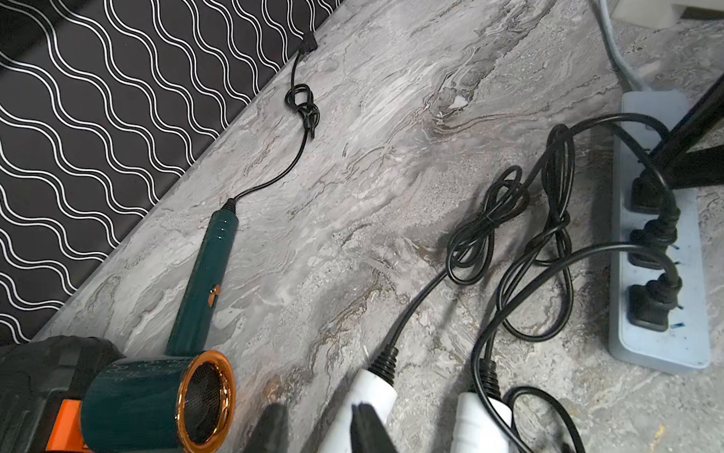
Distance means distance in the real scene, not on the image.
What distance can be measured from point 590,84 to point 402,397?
1.176 feet

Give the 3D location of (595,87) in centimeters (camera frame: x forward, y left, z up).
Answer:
(39.6, -24.1, 13.6)

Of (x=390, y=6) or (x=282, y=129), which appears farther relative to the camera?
(x=390, y=6)

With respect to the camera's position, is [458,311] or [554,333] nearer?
[554,333]

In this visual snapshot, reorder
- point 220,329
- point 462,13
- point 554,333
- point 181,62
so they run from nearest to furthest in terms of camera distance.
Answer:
point 554,333 < point 220,329 < point 181,62 < point 462,13

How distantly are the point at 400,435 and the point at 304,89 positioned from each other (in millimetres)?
440

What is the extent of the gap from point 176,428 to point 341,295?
169mm

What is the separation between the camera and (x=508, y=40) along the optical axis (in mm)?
470

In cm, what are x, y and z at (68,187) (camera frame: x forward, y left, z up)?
(40.9, 38.1, 4.7)

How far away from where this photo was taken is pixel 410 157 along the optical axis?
408 millimetres

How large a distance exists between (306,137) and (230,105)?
0.190 m

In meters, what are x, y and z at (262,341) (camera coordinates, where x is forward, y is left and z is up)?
(0.330, 0.099, -0.104)

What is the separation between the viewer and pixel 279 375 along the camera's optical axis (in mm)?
310

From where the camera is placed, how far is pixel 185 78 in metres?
0.487

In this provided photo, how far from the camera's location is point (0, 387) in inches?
10.86

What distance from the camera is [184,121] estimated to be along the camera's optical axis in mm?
505

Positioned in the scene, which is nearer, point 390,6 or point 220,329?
point 220,329

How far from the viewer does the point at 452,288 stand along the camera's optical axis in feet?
1.043

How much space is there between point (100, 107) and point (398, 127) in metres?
0.383

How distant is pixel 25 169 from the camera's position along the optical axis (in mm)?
369

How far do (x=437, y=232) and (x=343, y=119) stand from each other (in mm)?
210

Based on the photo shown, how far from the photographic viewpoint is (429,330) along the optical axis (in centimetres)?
30.3

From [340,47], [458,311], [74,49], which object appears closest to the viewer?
[458,311]
